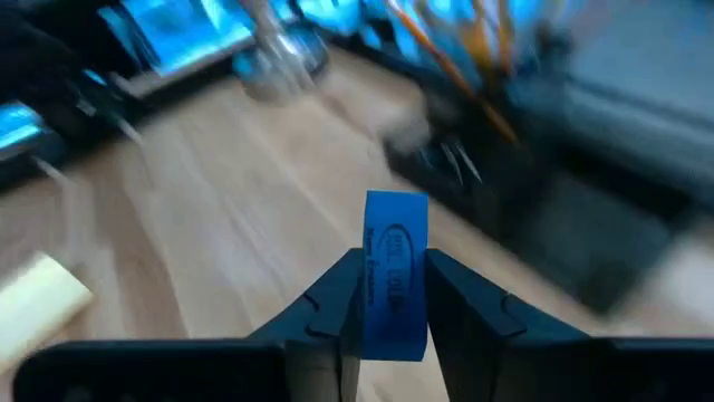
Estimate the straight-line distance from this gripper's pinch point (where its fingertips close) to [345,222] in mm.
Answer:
189

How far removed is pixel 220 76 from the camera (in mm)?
555

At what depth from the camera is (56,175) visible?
46.6 centimetres

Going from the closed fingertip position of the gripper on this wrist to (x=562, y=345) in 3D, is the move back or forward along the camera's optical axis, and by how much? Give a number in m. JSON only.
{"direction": "back", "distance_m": 0.066}

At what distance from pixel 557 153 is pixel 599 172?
0.033m

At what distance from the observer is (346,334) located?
2.62 inches

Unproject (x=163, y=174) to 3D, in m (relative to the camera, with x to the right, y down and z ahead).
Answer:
(-0.230, -0.030, 0.412)

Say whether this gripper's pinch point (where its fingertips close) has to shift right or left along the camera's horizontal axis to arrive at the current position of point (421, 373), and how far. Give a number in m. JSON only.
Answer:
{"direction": "right", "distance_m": 0.022}

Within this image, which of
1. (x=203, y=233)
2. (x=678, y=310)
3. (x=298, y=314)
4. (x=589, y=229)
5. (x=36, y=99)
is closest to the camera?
(x=298, y=314)

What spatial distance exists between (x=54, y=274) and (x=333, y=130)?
0.294 m

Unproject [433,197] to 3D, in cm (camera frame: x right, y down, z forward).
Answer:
(5.6, -0.3, 29.4)

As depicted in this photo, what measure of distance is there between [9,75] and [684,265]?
656mm

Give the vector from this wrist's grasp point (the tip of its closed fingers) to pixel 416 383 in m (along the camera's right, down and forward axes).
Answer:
(0.019, 0.084, 0.093)

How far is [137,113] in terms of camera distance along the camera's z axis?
1.684ft

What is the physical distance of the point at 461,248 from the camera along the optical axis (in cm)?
25.5

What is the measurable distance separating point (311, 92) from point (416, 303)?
1.341 ft

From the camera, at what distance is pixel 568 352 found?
4.2 cm

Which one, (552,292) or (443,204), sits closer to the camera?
(552,292)

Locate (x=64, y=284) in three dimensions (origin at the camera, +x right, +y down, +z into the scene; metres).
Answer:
(-0.266, 0.074, 0.317)

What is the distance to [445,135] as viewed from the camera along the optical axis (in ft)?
1.032

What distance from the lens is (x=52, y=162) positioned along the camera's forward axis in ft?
1.548

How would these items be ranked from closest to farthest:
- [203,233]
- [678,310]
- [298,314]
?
[298,314] → [678,310] → [203,233]

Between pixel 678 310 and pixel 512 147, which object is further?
pixel 512 147

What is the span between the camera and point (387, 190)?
311 mm

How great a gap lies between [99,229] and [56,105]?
0.694 ft

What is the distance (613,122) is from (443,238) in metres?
0.180

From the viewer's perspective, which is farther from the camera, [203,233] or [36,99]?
[36,99]
